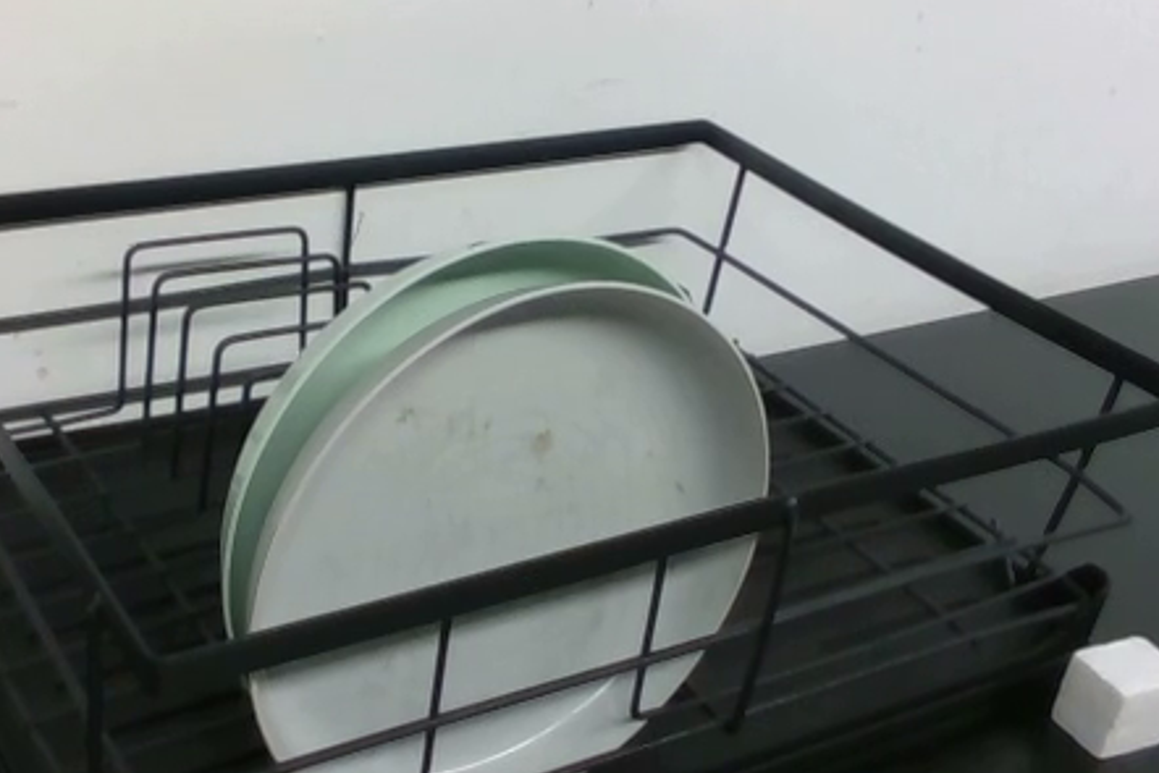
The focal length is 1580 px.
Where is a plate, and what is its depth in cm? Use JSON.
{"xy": [544, 420], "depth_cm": 49.2}
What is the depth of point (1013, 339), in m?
0.916
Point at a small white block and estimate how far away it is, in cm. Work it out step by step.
Pixel: (1120, 695)
Edge pixels: (1091, 753), (1147, 640)
Size in the image = √((1147 - 1091)² + (753 - 640)²) = 126 px
Physical size ≈ 5.0 cm
Depth = focal length × physical size / size in the image = 1580 × 5.0 / 126 = 62.7 cm
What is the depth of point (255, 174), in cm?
67.4
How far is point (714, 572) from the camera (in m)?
0.542
